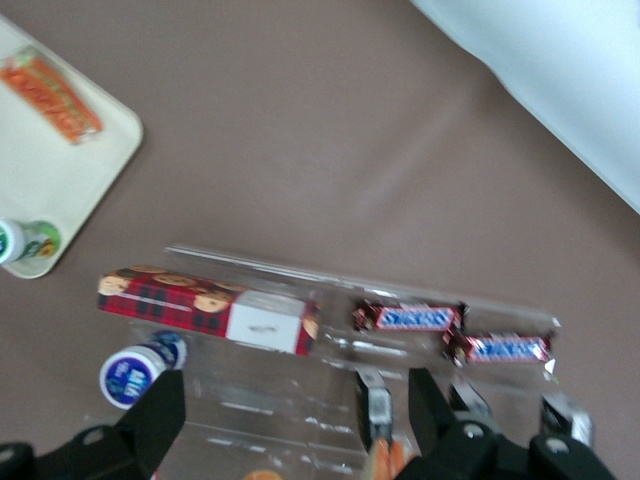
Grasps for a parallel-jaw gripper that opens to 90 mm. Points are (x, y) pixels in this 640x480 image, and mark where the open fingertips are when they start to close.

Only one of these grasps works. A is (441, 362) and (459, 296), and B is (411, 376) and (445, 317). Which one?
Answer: A

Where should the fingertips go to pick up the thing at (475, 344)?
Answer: [[438, 359], [460, 294]]

